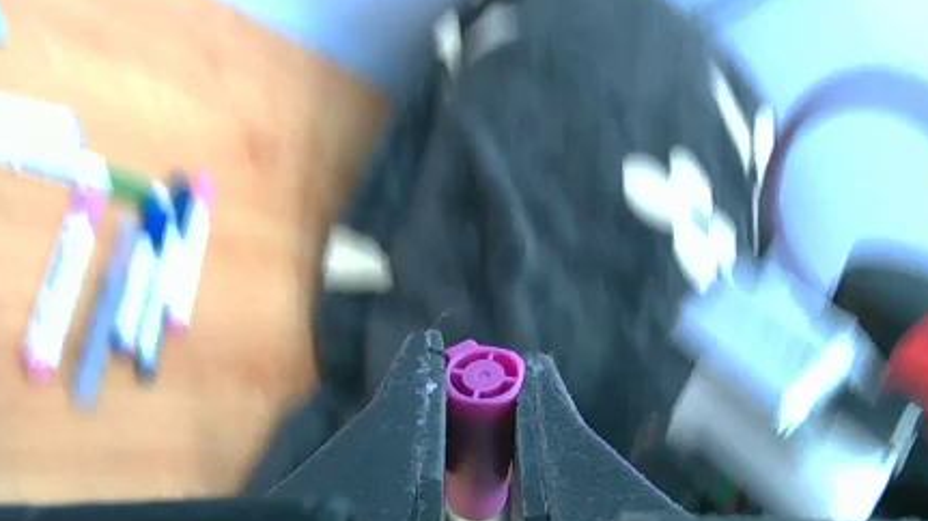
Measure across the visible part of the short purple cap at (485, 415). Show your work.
Physical size: about 2.8 cm
Endpoints: (485, 347), (485, 519)
Size in pixels = 519 - 347 = 172 px
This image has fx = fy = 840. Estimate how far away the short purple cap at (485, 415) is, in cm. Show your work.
Distance from the camera = focal length * physical size / size in pixels = 840 * 2.8 / 172 = 13.7 cm
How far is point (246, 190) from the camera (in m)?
0.583
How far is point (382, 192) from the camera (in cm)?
62.2
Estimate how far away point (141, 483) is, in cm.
40.3
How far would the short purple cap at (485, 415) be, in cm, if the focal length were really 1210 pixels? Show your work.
Distance from the camera = focal length * physical size / size in pixels = 1210 * 2.8 / 172 = 19.7 cm
